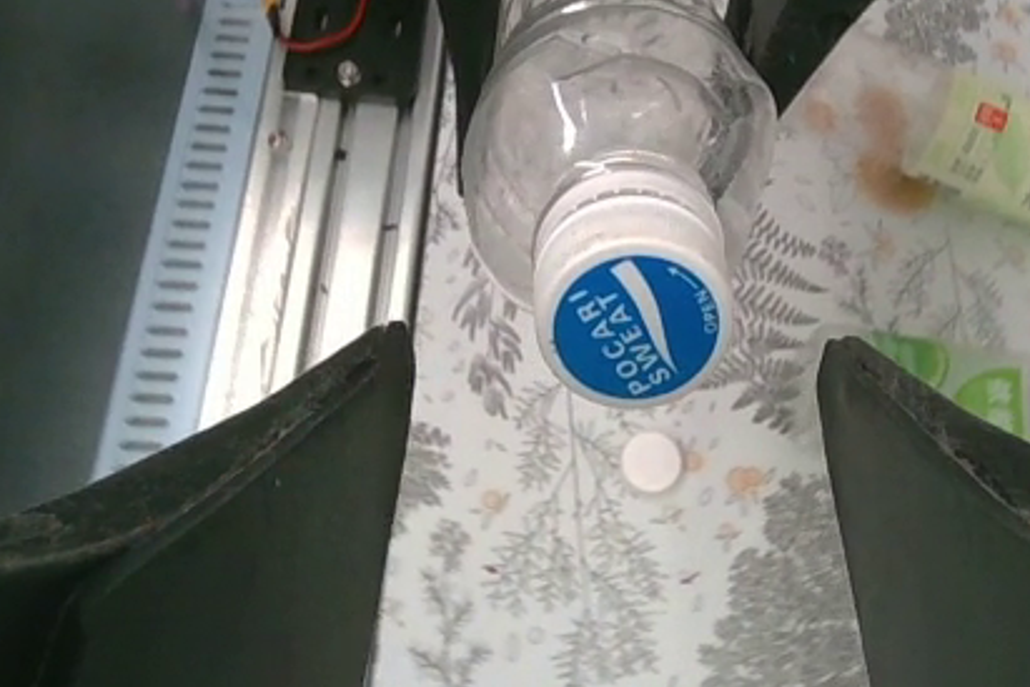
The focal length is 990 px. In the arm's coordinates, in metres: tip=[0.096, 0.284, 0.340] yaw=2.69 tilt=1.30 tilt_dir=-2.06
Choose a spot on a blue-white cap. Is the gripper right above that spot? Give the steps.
Blue-white cap: at (627, 312)
Where the gripper would land: (614, 356)
Gap right in the image: about 0.000 m
Gap up in the image: about 0.004 m
Image right, in the arm's axes = (cos(yaw), sin(yaw)) = (cos(2.69), sin(2.69)) = (-0.900, 0.436)
Image up, in the arm's axes = (-sin(yaw), cos(yaw)) = (-0.436, -0.900)
Move = gap right * image right + gap up * image up = 0.000 * (-0.900, 0.436) + 0.004 * (-0.436, -0.900) = (-0.002, -0.004) m
New position = tip + move = (0.096, 0.284) + (-0.002, -0.004) = (0.094, 0.280) m
Distance to move = sqrt((-0.002)^2 + (-0.004)^2) = 0.004 m
Lined up (within 0.02 m)? 0.004 < 0.02, so yes
